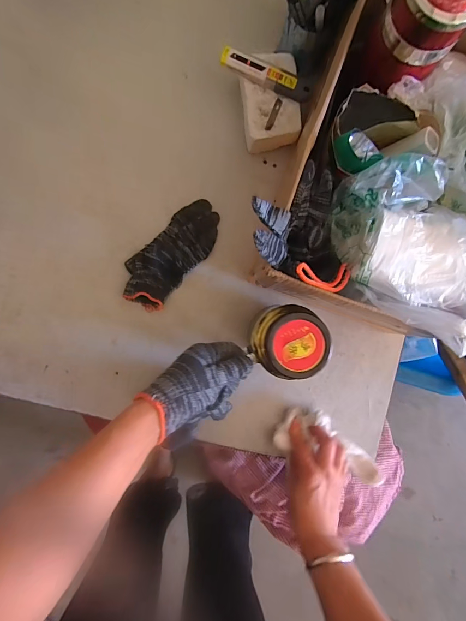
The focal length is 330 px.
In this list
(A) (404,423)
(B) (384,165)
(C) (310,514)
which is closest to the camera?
(B) (384,165)

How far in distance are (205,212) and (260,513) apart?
19.32 inches

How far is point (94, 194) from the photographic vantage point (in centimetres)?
46.9

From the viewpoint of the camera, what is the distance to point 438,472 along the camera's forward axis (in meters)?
1.04

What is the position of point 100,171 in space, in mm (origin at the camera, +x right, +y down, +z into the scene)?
(-189, -198, 466)

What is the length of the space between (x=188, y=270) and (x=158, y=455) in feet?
2.15

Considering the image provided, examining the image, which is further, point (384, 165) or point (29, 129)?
point (29, 129)

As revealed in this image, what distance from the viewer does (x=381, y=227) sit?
0.29m

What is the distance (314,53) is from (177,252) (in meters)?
0.31

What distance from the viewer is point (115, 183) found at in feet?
1.54

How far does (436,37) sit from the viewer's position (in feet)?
0.92

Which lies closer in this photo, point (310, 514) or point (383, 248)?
point (383, 248)

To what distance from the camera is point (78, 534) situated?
10.36 inches

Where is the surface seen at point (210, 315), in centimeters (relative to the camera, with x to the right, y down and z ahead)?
(-3.4, 0.8, 48.6)

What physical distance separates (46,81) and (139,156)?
0.537 ft

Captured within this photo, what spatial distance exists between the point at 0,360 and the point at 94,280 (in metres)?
0.17

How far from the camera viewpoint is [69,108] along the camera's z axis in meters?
0.45

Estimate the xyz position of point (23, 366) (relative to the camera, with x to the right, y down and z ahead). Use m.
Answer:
(-0.297, 0.080, 0.467)

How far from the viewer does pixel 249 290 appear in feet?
1.60

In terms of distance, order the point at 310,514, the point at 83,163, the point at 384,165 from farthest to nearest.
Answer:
the point at 83,163, the point at 310,514, the point at 384,165

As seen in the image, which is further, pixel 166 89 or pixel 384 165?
pixel 166 89

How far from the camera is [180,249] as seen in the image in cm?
46.7

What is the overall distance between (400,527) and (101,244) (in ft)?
4.13
